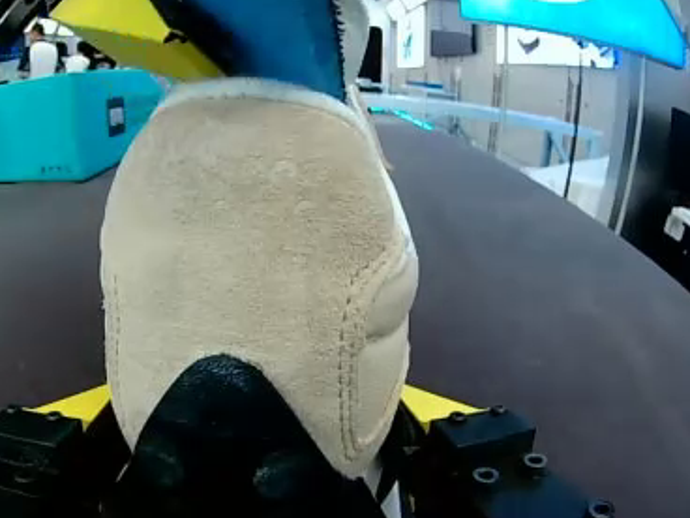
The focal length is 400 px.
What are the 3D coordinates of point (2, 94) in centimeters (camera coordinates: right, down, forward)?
(-42.1, -20.9, 32.9)

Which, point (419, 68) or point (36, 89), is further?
point (419, 68)

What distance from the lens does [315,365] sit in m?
0.065

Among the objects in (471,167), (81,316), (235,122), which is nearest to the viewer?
(235,122)

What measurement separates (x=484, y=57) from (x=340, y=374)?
5.593 meters

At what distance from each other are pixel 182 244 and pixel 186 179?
0.011m

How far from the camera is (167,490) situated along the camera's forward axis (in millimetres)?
61

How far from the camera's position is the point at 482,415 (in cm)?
8.2

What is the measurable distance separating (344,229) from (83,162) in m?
0.467

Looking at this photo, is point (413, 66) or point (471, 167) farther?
point (413, 66)

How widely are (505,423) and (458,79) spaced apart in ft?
19.722

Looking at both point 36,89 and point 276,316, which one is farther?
point 36,89

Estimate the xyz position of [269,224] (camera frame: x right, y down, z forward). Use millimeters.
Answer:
(-12, -6, 63)

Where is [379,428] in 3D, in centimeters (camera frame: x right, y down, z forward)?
(0.8, 3.4, 7.6)

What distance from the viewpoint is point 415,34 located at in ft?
19.400

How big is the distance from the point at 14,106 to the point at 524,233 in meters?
0.606

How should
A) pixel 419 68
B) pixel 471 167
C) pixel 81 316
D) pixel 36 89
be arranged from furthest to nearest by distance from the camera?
1. pixel 419 68
2. pixel 471 167
3. pixel 36 89
4. pixel 81 316

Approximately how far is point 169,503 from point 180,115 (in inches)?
2.90

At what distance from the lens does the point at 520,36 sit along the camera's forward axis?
12.053ft

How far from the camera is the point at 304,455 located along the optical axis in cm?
6.6

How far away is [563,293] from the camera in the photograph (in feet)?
0.853

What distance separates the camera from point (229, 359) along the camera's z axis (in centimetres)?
6.2

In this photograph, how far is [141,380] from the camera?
0.063m
